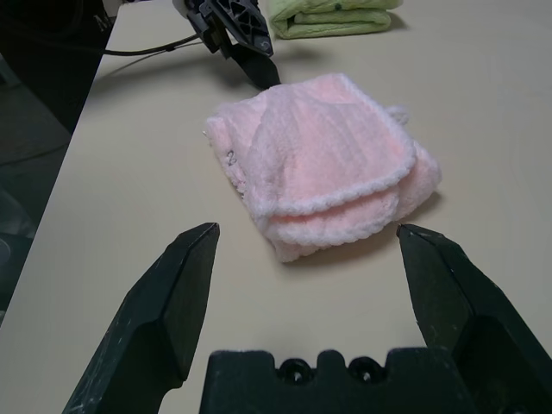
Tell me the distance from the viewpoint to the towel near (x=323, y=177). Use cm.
I'd say 21.4 cm.
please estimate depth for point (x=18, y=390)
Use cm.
16.0 cm, roughly.
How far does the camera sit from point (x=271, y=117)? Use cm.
I'd estimate 24.2 cm.
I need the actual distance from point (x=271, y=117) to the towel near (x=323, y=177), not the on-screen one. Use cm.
Just about 6.3 cm.
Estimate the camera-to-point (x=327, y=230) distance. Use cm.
The camera is 20.4 cm from point (x=327, y=230).
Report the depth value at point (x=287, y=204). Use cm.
Around 19.9 cm.
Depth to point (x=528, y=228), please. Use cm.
Roughly 22.0 cm from the viewpoint.
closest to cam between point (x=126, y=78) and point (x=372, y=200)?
That would be point (x=372, y=200).
